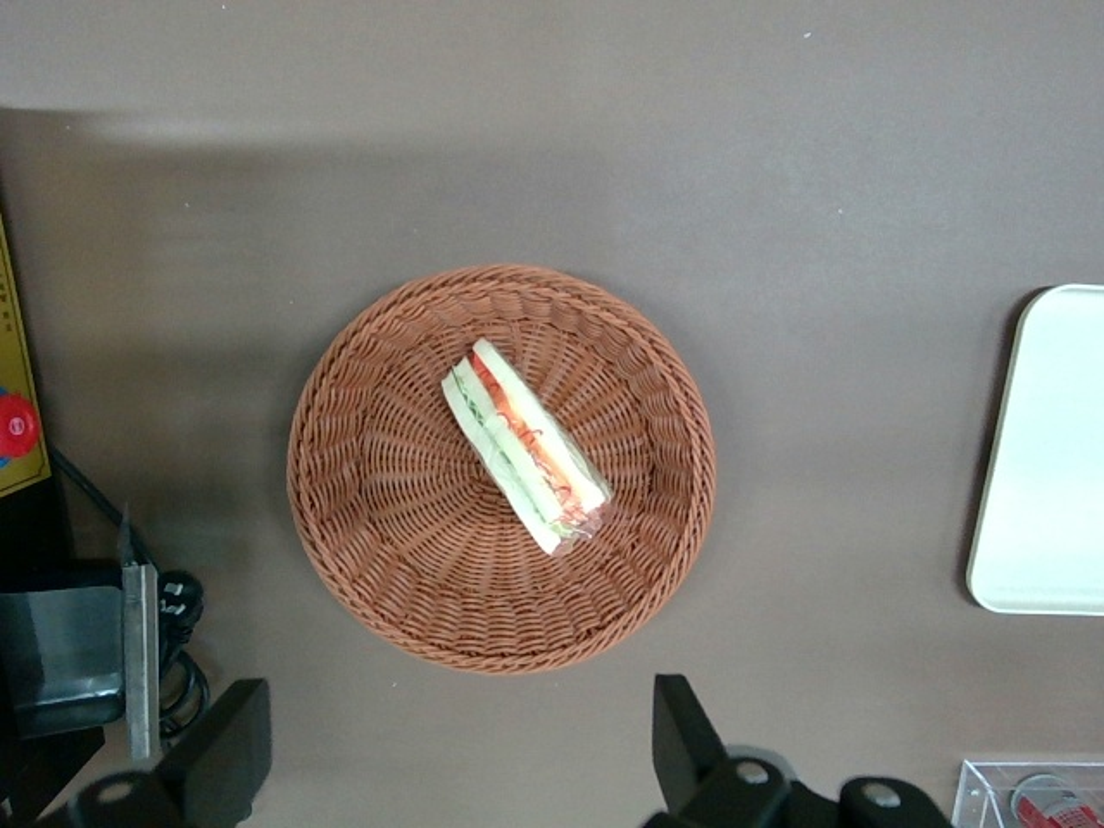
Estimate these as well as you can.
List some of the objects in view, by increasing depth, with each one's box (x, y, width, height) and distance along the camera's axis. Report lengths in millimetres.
- wrapped sandwich: [442, 340, 169, 214]; 393 mm
- red emergency stop button: [0, 393, 40, 66]; 433 mm
- round wicker basket: [288, 266, 428, 407]; 505 mm
- white plastic tray: [968, 285, 136, 329]; 542 mm

